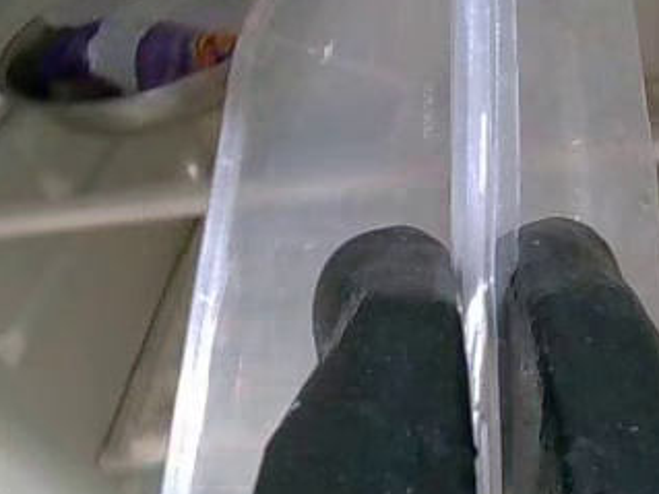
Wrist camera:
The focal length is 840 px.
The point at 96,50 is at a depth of 389 mm.
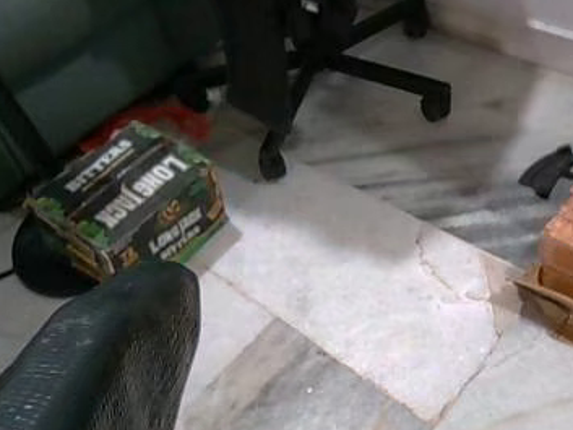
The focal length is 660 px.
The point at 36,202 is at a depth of 1061 mm.
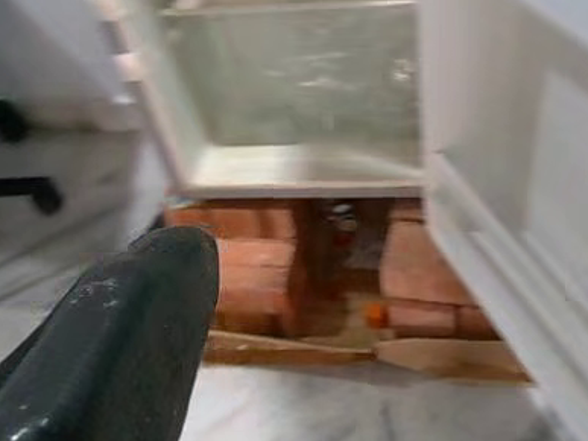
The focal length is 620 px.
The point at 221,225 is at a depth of 937 mm.
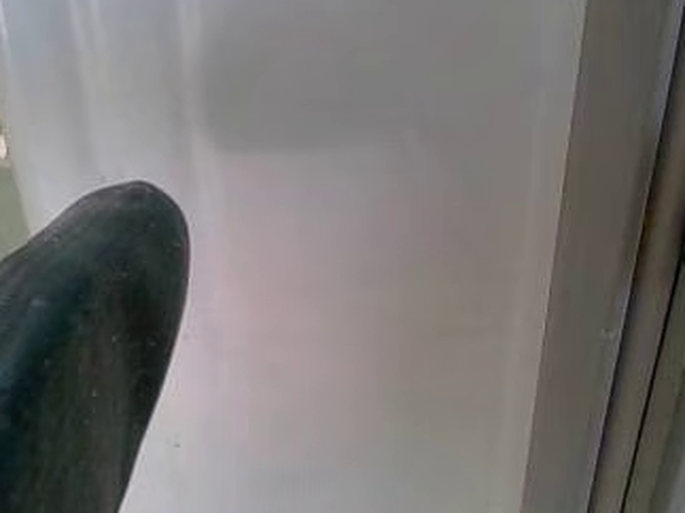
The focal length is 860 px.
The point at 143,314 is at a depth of 82 mm.
